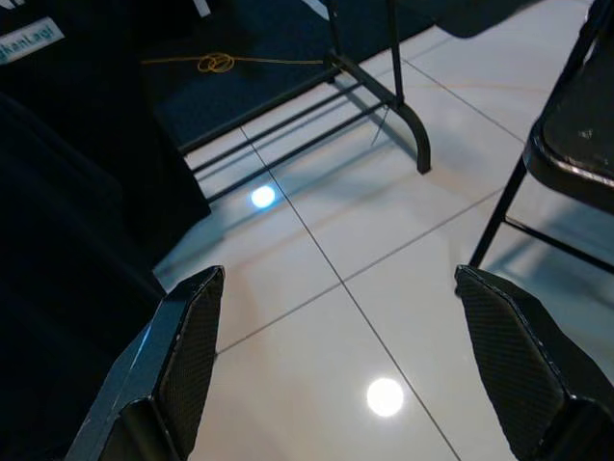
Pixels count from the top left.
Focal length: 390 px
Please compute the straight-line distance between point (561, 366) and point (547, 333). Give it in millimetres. 8 mm
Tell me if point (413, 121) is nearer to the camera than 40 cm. No.
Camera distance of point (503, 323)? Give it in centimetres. It's roughly 9 cm from the lens.
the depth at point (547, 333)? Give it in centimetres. 8 cm from the camera.
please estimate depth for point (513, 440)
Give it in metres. That's 0.08 m.
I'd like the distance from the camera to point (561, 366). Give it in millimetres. About 71 mm from the camera.
